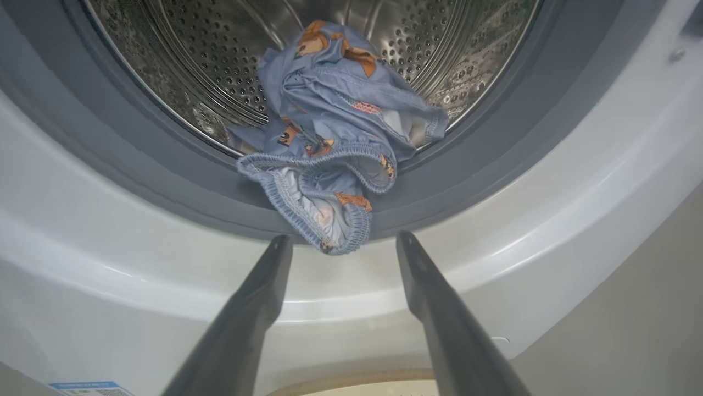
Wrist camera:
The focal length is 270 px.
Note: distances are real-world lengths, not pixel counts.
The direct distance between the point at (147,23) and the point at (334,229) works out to 441 millimeters.
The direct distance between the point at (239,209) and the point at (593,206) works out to 248 millimeters.
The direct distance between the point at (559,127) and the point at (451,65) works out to 347 millimeters.
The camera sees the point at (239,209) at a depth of 181 millimeters.
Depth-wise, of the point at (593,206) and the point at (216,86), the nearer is the point at (593,206).
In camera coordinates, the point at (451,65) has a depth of 452 millimeters.
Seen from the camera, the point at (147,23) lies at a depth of 367 millimeters.
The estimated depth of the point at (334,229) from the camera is 162 millimeters.
